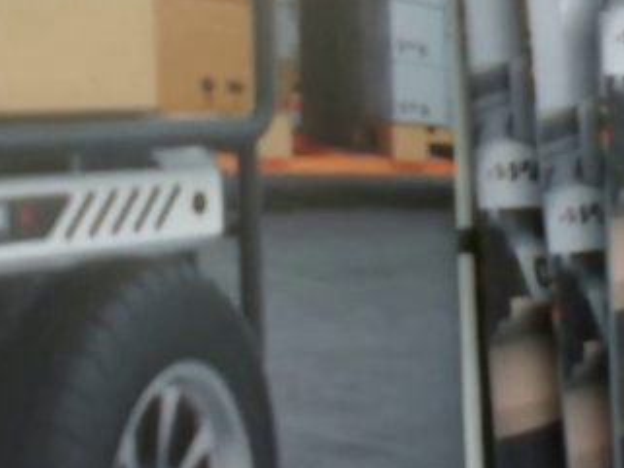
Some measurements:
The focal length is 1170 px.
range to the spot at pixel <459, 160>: 0.10 m.
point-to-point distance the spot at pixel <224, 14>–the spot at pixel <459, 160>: 0.03 m.
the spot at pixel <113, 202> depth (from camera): 0.08 m.
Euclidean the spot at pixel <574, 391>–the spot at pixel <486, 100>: 0.03 m.
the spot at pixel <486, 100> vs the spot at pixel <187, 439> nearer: The spot at pixel <187, 439>.
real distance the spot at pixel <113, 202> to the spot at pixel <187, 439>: 0.02 m.
